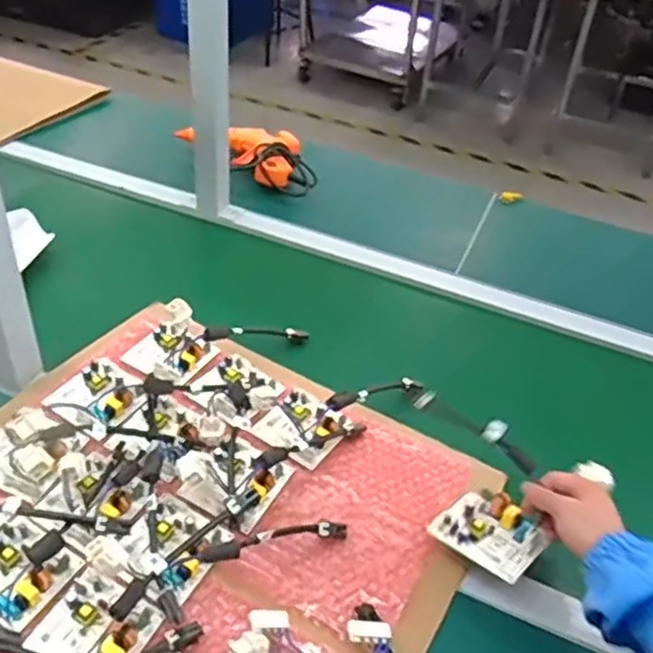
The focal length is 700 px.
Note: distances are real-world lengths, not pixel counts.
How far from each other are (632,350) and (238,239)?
62.4cm

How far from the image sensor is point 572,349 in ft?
3.309

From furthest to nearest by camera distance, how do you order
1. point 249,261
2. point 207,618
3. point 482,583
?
point 249,261, point 482,583, point 207,618

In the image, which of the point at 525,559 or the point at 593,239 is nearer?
the point at 525,559

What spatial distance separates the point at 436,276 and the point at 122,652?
0.655 m

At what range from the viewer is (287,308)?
120.4cm

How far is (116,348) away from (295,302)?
1.336ft

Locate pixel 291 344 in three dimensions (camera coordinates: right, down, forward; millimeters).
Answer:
(-45, 22, 895)

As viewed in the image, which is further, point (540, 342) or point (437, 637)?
point (540, 342)

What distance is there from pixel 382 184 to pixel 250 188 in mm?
273

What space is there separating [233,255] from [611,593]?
2.658 feet

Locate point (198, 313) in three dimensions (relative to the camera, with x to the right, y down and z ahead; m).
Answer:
(-0.232, -0.025, 1.254)

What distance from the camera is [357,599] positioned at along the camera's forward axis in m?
0.636

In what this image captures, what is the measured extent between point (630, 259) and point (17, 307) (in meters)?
0.986

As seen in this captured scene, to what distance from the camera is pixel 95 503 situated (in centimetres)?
65.2

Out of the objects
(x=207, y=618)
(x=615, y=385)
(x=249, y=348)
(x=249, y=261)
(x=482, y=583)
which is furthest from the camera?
(x=249, y=261)

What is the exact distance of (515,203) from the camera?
1226 millimetres

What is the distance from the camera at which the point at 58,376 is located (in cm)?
79.3

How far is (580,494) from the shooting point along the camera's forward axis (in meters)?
0.624

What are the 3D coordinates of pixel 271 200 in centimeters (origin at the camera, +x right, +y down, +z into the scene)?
(-9.2, -20.8, 113.8)

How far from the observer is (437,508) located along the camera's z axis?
72.3 centimetres

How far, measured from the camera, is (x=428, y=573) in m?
0.669
